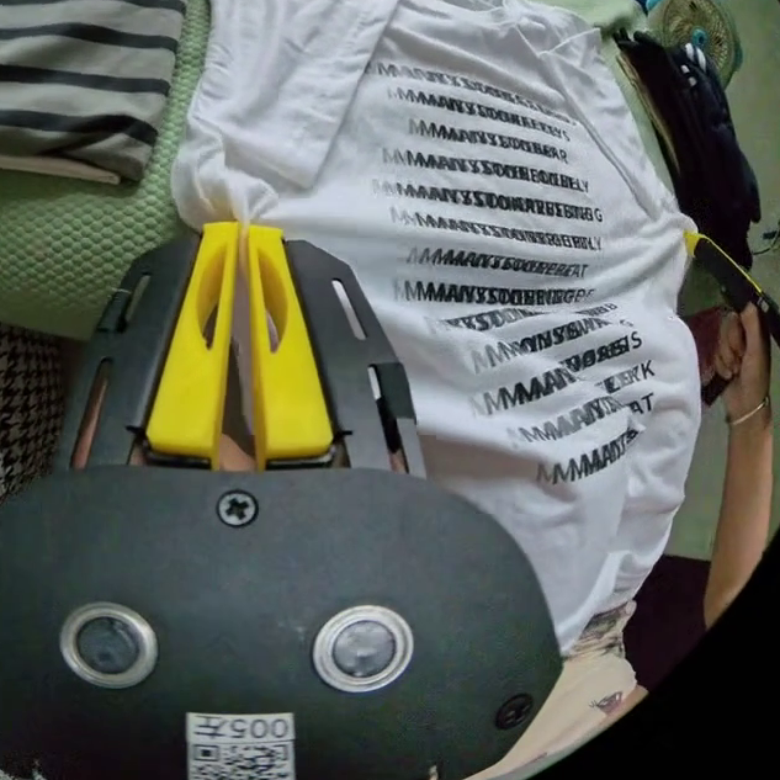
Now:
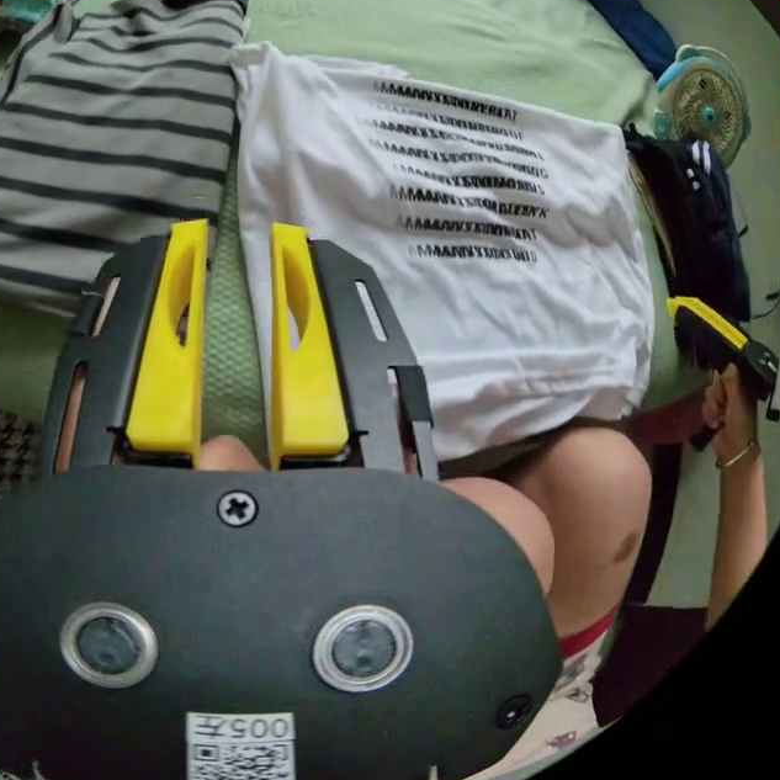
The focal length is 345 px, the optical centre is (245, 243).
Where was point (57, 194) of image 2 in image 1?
[4, 34]
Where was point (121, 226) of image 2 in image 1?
[69, 55]
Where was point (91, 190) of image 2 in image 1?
[40, 25]
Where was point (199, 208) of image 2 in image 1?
[156, 35]
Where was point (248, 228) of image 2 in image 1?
[213, 54]
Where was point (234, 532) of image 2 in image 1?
on the gripper
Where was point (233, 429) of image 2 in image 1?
hidden
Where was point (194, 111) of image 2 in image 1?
out of view
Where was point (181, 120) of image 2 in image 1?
out of view
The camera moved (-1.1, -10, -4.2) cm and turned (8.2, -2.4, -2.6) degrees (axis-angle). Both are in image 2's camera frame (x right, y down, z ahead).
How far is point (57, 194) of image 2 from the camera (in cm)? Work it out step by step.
Match in image 1: (4, 34)
Lens distortion: too large to triangulate
Estimated depth ~ 27.9 cm
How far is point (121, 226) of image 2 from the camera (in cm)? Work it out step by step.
Match in image 1: (69, 55)
Lens distortion: too large to triangulate
Estimated depth ~ 28.5 cm
